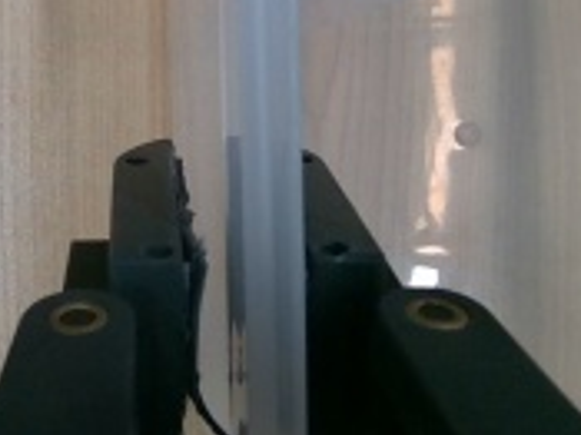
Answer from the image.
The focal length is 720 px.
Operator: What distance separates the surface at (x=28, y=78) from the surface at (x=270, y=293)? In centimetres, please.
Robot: 11.2 cm.
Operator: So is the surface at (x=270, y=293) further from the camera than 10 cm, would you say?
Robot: No.
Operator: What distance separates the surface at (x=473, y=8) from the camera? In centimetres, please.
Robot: 17.7 cm.
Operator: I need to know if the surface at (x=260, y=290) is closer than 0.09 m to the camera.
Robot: Yes.
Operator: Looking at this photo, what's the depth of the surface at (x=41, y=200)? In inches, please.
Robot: 6.2 in.
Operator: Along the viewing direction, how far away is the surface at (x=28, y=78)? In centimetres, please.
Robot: 15.2 cm.
